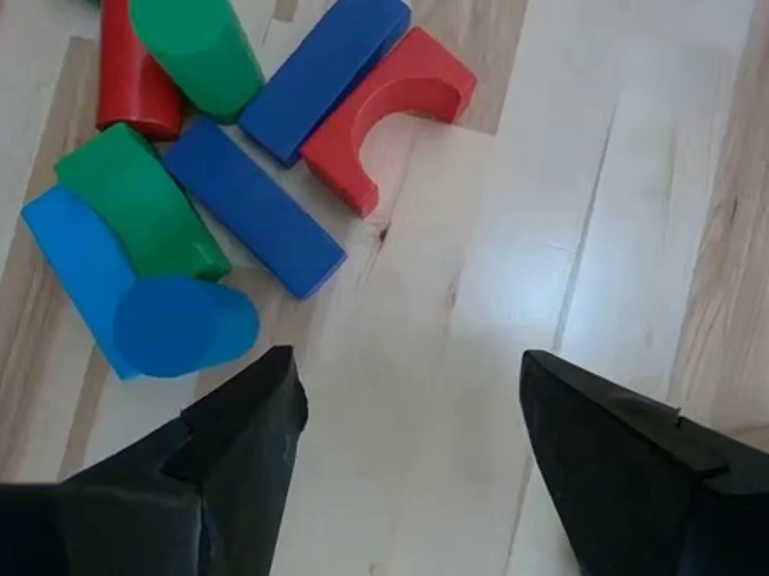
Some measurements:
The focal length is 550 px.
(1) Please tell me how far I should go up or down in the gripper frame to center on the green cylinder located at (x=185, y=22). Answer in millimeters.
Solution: 70 mm up.
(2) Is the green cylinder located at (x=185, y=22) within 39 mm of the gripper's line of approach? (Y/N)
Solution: N.
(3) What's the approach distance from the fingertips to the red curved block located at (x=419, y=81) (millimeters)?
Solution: 105 mm.
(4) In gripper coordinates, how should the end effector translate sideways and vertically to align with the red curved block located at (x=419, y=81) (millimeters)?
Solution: 8 mm to the right, 54 mm up.
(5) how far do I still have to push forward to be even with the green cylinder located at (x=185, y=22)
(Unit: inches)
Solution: 3.1 in.
